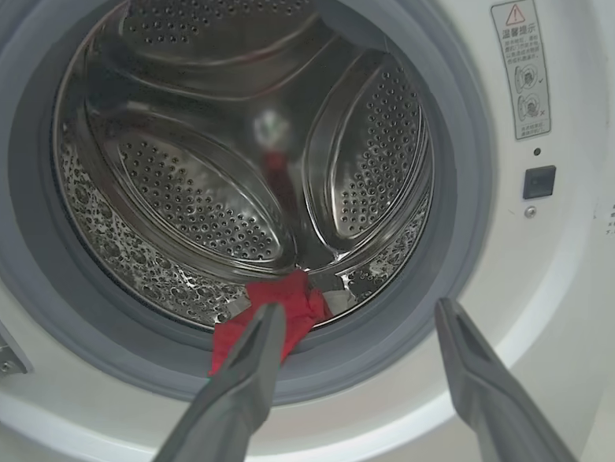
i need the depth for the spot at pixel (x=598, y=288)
10.0 in
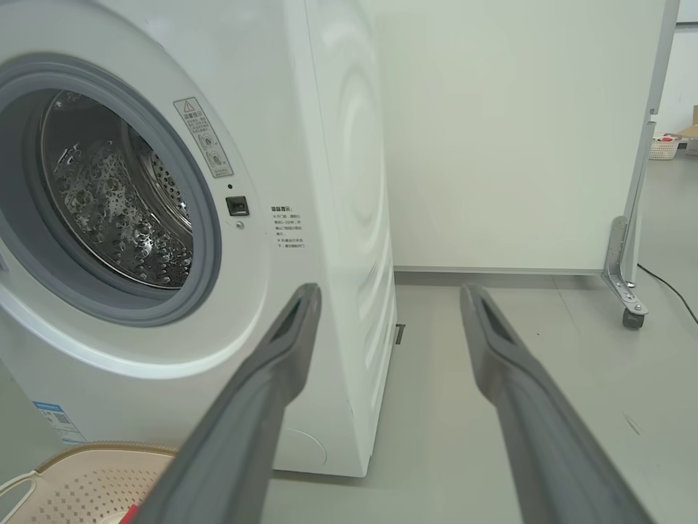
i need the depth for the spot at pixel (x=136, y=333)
20.0 in
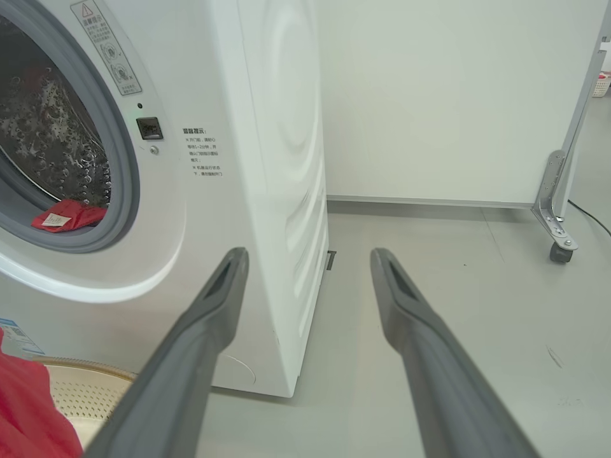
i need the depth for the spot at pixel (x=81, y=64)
11.0 in
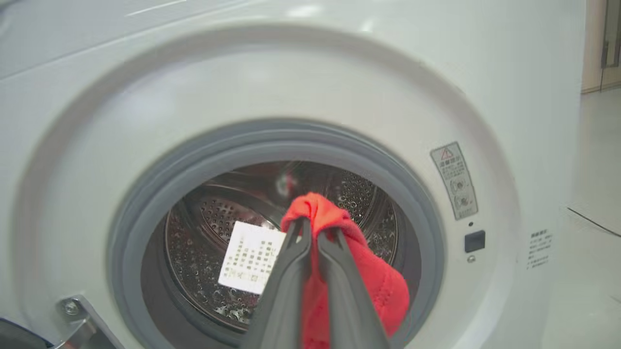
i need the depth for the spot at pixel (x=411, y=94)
6.4 in
